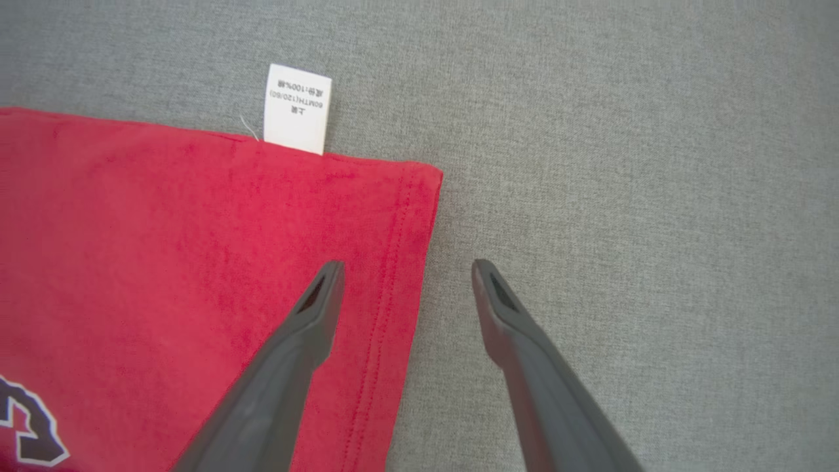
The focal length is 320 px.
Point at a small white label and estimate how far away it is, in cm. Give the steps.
Location: (298, 89)
Endpoints: (291, 147), (301, 71)
Apparent span = sqrt((301 - 291)^2 + (147 - 71)^2) = 77 px
Physical span ≈ 3.1 cm
Distance from the camera = focal length * physical span / apparent span = 320 * 3.1 / 77 = 12.9 cm
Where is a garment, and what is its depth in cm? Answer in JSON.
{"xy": [175, 227], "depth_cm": 13.6}
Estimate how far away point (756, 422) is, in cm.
14.9
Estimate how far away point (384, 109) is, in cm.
15.5
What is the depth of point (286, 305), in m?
0.135
